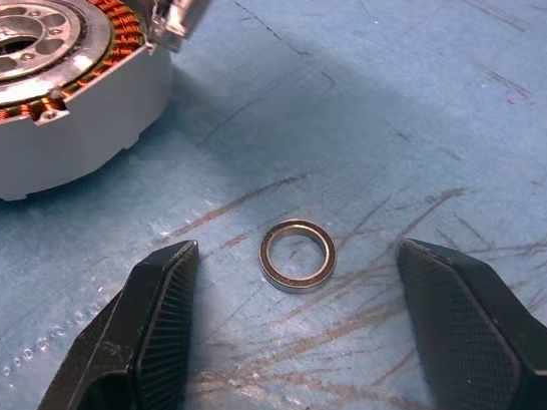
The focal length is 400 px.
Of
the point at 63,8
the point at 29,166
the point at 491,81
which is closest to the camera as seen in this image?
the point at 29,166

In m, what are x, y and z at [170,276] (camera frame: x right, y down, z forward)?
(-0.021, 0.014, 0.079)

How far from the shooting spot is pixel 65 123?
9.7 cm

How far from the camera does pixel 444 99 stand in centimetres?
14.6

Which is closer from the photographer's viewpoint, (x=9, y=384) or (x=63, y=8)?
(x=9, y=384)

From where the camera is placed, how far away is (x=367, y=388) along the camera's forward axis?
0.289 ft

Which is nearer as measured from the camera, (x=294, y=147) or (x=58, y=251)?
(x=58, y=251)

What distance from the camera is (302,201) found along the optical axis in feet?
0.384

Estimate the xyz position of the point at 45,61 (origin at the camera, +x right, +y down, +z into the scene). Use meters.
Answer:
(-0.066, -0.042, 0.111)

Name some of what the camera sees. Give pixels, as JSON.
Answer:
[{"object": "tiny ring", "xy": [297, 257]}]

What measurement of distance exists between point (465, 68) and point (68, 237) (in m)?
0.155

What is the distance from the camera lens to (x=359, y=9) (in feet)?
0.597

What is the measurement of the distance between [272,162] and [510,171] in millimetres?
74

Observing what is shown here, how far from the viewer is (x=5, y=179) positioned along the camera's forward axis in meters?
0.099

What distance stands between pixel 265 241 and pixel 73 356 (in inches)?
2.20

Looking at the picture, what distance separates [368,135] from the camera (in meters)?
0.134

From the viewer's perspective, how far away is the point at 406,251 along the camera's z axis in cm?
10.1
